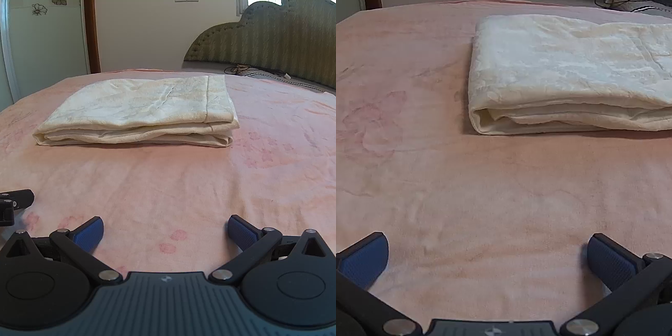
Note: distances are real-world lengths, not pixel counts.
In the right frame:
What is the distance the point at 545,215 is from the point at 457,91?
0.15 metres

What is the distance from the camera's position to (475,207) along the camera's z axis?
0.559ft

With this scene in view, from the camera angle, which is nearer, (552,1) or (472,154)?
(472,154)

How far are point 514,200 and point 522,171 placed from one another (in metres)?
0.03

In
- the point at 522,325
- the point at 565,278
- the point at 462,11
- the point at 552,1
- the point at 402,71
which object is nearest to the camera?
the point at 522,325

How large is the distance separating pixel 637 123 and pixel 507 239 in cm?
13.0

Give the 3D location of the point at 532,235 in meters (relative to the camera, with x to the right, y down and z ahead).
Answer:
(0.015, 0.035, 0.157)

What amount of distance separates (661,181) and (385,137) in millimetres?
197

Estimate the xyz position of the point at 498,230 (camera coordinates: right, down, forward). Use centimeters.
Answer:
(-0.3, 3.3, 15.9)

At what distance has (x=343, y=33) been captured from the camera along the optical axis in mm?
467

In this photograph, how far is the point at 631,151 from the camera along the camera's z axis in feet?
0.69

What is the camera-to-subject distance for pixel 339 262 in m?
0.09

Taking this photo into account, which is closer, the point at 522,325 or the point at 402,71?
the point at 522,325

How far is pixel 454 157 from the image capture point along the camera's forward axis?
202 mm

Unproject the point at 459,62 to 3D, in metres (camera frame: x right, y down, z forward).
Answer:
(-0.048, -0.115, 0.323)

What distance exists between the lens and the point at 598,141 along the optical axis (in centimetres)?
21.7

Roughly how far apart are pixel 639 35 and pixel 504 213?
0.863ft

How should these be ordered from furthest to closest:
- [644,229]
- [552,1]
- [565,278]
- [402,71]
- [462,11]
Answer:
[552,1] → [462,11] → [402,71] → [644,229] → [565,278]

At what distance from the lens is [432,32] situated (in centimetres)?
44.0

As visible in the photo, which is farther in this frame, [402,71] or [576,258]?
[402,71]

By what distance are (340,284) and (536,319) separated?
0.08 m

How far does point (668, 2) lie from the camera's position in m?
1.17

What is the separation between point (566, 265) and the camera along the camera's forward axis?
14.2 centimetres
